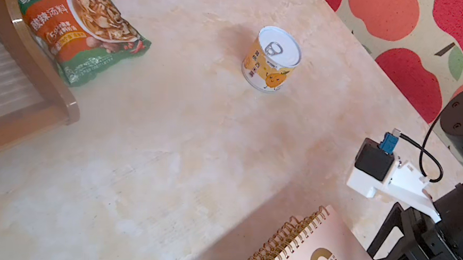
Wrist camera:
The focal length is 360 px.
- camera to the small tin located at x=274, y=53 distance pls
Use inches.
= 20.6
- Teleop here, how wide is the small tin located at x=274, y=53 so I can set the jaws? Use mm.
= 68
